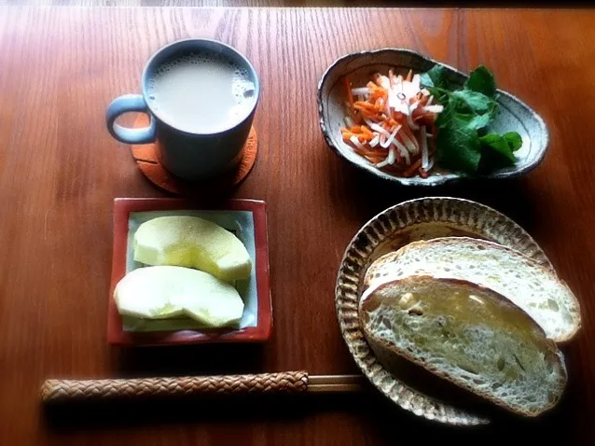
Judging true size rather than image size, which is larger, the ceramic bowl @ (421, 63) or the bread slice @ (489, 274)?
(1) the ceramic bowl
(2) the bread slice
=> (1)
From the camera's point of view, is the ceramic mug @ (173, 138) or the ceramic bowl @ (421, 63) farther away?
(1) the ceramic bowl
(2) the ceramic mug
=> (1)
How broad is the ceramic mug @ (173, 138)?
(1) 0.05 m
(2) 0.09 m
(3) 0.15 m
(4) 0.03 m
=> (2)
Depth of the bread slice @ (489, 274) from the viewer?
(1) 0.67 m
(2) 1.30 m
(3) 2.51 m
=> (1)
